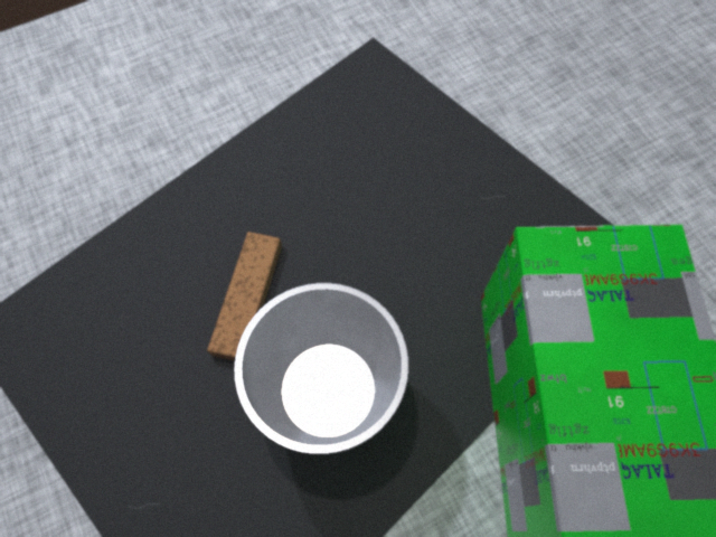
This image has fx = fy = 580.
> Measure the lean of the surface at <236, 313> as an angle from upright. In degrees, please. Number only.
90
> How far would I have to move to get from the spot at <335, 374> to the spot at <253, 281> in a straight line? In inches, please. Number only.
3.2
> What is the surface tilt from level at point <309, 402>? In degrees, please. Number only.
0
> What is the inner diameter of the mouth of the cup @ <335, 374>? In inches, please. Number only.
3.2
